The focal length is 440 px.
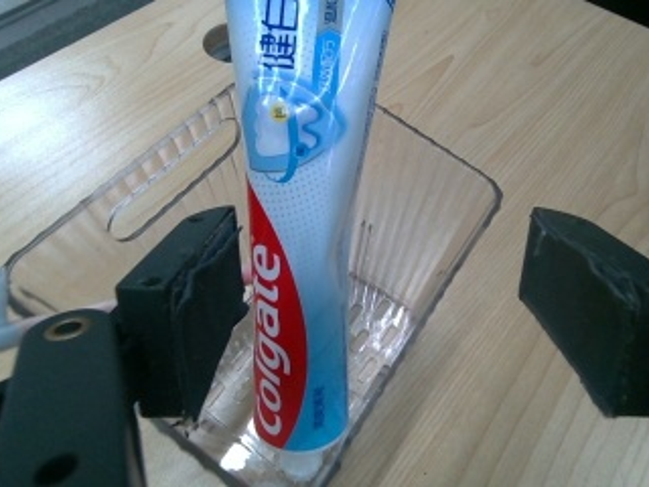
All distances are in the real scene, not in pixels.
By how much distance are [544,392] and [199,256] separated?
7.44 inches

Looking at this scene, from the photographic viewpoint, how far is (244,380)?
208mm

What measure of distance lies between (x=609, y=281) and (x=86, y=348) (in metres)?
0.09

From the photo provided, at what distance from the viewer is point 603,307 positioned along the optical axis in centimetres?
7.5

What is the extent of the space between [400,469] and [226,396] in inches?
3.31

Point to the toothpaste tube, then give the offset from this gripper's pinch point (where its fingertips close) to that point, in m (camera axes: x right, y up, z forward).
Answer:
(295, 232), offset (-0.026, 0.005, 0.021)

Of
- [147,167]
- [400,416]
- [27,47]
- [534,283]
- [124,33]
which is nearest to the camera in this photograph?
[534,283]

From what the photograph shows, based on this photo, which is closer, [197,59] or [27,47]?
[197,59]

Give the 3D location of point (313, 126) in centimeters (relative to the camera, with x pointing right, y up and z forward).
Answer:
(-0.3, 3.3, 12.5)

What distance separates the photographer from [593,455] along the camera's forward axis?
19.0 centimetres

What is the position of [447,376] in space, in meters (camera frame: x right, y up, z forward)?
(0.059, -0.064, 0.209)

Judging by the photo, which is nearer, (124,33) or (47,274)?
(47,274)

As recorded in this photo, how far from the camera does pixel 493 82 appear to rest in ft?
1.04

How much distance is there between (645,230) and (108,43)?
384 mm

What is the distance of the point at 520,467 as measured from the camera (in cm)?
18.8

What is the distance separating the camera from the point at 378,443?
19.4cm

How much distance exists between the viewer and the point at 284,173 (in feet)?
0.42

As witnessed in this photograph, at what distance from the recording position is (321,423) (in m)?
0.15

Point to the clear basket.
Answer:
[433,244]
